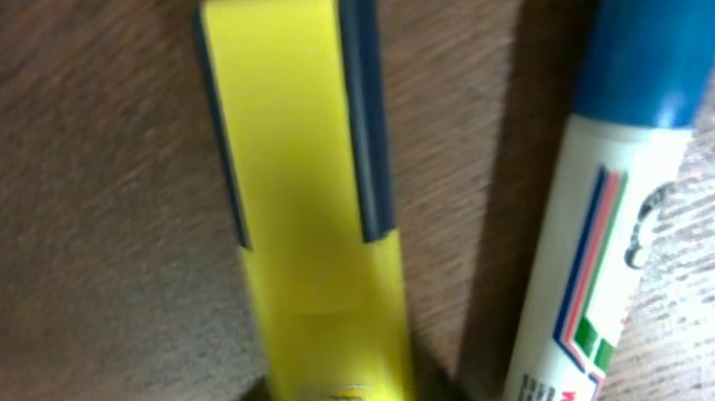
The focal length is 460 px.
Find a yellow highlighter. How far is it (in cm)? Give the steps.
Location: (312, 189)
Endpoints: (241, 247), (397, 231)
Size in the image = √((397 - 241)² + (247 - 231)²) = 157 px
Physical size ≈ 2.3 cm
Depth = focal length × physical size / size in the image = 460 × 2.3 / 157 = 6.7 cm
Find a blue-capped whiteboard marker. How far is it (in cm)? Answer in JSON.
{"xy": [616, 219], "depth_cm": 6.1}
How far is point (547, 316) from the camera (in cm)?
7.2
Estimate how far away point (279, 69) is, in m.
0.056
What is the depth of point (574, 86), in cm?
6.8
